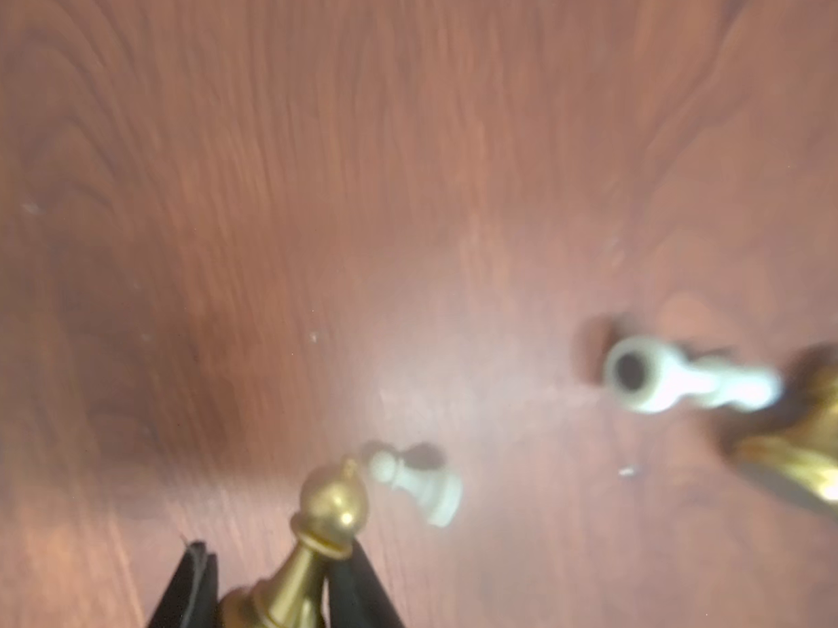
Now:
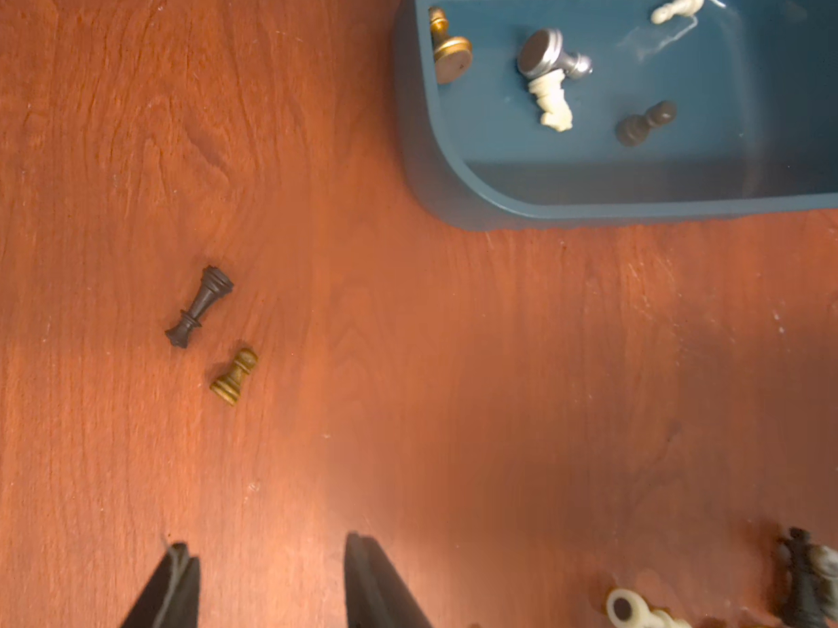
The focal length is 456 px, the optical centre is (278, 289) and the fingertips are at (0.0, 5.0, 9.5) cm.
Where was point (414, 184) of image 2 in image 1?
out of view
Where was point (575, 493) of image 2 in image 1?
[532, 195]
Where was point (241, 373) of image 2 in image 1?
out of view
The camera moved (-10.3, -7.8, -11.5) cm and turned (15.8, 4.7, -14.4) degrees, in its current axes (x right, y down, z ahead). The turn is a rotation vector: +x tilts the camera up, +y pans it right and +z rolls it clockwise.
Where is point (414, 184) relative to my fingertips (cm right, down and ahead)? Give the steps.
Same point in image 1: out of view, so can't triangulate
Estimated depth ≈ 24.6 cm
Right of the camera ≈ 7.4 cm
Down from the camera ≈ -5.3 cm
From the fingertips = (right, down, depth) − fingertips = (7.4, -5.3, 24.6) − (0.0, 5.0, 9.5) = (7.4, -10.3, 15.1) cm
Would closing now pinch that exact spot? no
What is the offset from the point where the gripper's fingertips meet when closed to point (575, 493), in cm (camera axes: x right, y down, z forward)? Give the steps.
Same point in image 1: (532, 195)
Lens distortion: small, but non-square pixels can throw off triangulation
Estimated depth ≈ 25.4 cm
Right of the camera ≈ 16.6 cm
Down from the camera ≈ 10.7 cm
From the fingertips = (right, down, depth) − fingertips = (16.6, 10.7, 25.4) − (0.0, 5.0, 9.5) = (16.6, 5.7, 15.9) cm
Would closing now pinch that exact spot? no
